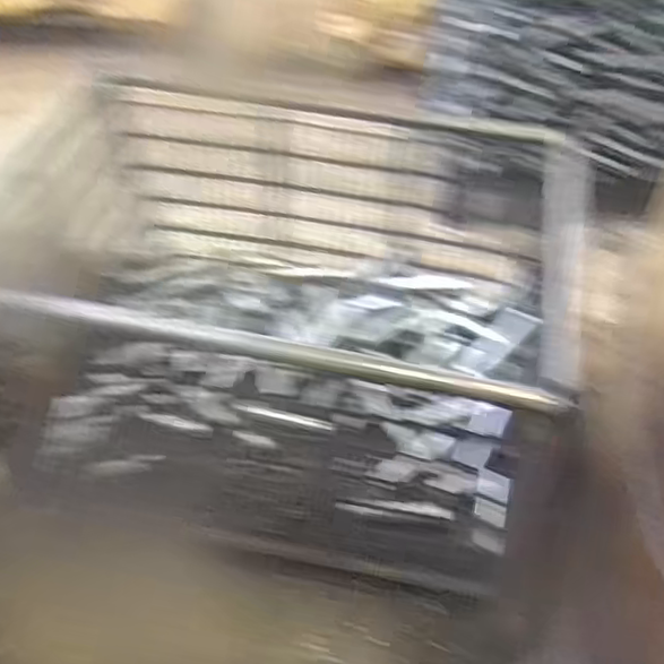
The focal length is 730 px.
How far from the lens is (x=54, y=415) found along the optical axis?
1.496 metres

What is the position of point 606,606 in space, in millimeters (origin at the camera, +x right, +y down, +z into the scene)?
(476, 476, 1207)

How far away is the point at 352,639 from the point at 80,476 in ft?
2.034

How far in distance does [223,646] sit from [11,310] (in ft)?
2.504

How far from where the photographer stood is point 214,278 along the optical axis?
1.842 meters

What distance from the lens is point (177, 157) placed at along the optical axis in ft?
5.705

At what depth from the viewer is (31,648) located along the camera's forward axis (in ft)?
4.273

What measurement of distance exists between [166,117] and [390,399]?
80.3 cm

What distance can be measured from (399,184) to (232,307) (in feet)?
1.620

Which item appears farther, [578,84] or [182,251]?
[578,84]

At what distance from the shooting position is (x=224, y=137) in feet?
5.713

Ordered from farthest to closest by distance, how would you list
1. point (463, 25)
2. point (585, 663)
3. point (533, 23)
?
point (463, 25) > point (533, 23) > point (585, 663)

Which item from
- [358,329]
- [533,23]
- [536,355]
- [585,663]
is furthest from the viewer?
[533,23]

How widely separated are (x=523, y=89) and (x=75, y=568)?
5.485ft

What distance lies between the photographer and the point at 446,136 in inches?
64.95

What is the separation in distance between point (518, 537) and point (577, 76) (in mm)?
1336

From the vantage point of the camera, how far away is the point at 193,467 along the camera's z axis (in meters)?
1.491

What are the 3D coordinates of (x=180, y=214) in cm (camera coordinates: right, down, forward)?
(-35.6, -27.4, 178.8)

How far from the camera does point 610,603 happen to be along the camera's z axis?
1.204 meters

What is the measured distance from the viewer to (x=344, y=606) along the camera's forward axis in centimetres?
143.9

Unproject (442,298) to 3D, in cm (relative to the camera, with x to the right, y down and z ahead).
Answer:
(25.7, -7.6, 168.8)

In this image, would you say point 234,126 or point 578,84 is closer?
point 234,126

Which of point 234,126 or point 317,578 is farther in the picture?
point 234,126
